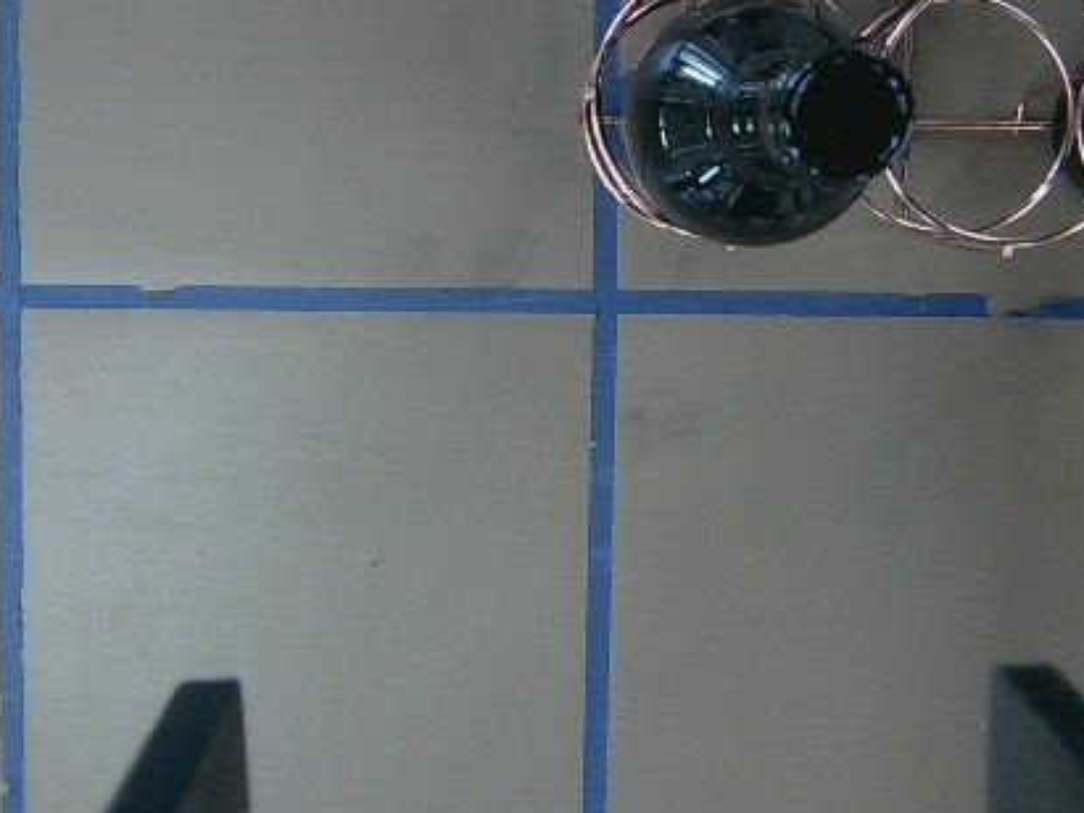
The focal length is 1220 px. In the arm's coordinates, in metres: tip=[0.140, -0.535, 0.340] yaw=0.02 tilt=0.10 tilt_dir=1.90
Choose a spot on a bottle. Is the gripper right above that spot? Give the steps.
Bottle: at (760, 120)
Where the gripper would land: (577, 398)
Gap right in the picture: about 0.038 m
Gap up in the picture: about 0.086 m
Picture right, in the arm's axes = (cos(yaw), sin(yaw)) = (cos(0.02), sin(0.02)) = (1.000, 0.020)
Picture up, in the arm's axes = (-sin(yaw), cos(yaw)) = (-0.020, 1.000)
Move = gap right * picture right + gap up * picture up = 0.038 * (1.000, 0.020) + 0.086 * (-0.020, 1.000) = (0.036, 0.087) m
New position = tip + move = (0.140, -0.535) + (0.036, 0.087) = (0.176, -0.448) m
Length of the move = sqrt(0.036^2 + 0.087^2) = 0.094 m
Lined up (within 0.02 m)? 0.094 >= 0.02, so no
